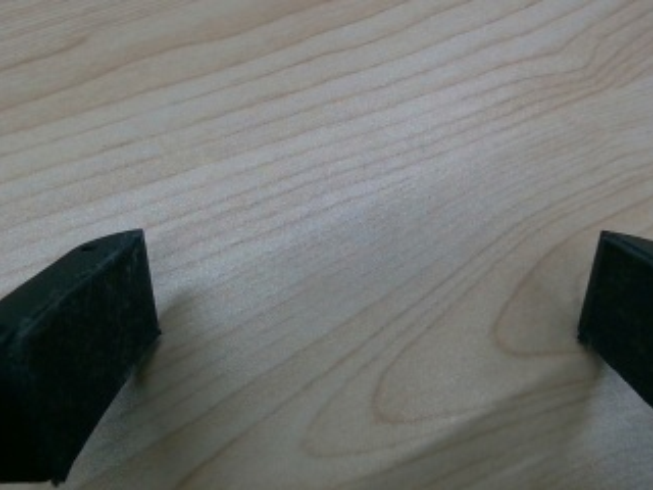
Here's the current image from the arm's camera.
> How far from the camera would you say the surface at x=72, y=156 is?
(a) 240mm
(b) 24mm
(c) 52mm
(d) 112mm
(d) 112mm
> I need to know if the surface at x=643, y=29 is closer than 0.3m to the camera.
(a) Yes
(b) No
(a) Yes
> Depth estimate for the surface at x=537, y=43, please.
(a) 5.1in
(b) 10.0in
(a) 5.1in
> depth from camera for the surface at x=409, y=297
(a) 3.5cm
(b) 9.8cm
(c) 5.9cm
(b) 9.8cm
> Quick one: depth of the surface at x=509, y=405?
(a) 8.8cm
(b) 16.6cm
(a) 8.8cm
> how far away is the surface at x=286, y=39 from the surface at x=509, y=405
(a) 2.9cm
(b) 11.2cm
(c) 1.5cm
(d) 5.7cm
(b) 11.2cm
